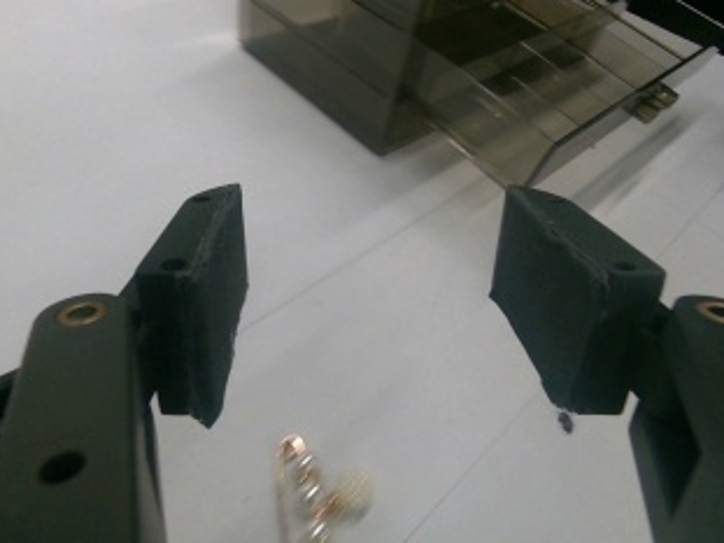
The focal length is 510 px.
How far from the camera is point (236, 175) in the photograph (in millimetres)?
246

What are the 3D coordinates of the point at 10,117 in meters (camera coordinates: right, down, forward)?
(-0.177, -0.077, 0.244)

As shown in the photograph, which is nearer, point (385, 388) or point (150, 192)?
point (385, 388)

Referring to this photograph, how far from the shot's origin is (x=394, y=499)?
165mm

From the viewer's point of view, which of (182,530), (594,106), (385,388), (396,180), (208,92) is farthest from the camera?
(594,106)

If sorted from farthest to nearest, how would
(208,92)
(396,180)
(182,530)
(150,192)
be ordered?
(208,92)
(396,180)
(150,192)
(182,530)

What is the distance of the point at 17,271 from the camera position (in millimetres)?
190

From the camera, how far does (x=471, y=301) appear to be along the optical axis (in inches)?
8.77

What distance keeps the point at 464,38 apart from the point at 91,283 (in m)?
0.208

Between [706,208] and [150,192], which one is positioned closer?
[150,192]

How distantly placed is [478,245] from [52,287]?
0.185 meters

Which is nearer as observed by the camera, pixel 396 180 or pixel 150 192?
pixel 150 192

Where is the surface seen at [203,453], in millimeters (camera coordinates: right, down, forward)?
(-52, 59, 162)

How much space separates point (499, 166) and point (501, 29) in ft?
0.327

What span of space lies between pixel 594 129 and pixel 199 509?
22.2cm

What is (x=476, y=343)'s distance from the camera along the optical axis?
0.210 metres

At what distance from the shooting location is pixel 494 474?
177mm

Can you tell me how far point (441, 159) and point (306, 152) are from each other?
0.075 metres

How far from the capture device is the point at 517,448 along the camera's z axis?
184mm

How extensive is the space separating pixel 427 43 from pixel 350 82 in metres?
0.048

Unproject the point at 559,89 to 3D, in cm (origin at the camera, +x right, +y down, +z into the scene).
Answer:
(13.7, -12.6, 35.6)

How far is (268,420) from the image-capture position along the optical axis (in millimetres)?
173

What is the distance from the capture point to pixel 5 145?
23.1cm
